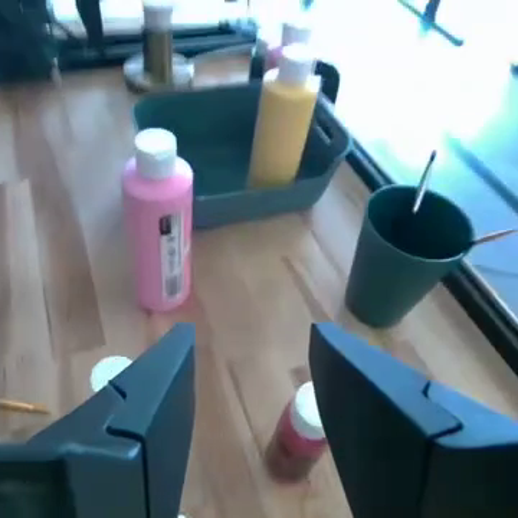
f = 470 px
1. To pick up the pink squeeze bottle at [157, 179], how wide is it across in metres?
To grasp the pink squeeze bottle at [157, 179], the gripper must open about 0.05 m.
2. what is distance of the pink squeeze bottle at [157, 179] to the camera
In metres, please.
Measured from the camera, the pink squeeze bottle at [157, 179] is 0.30 m away.
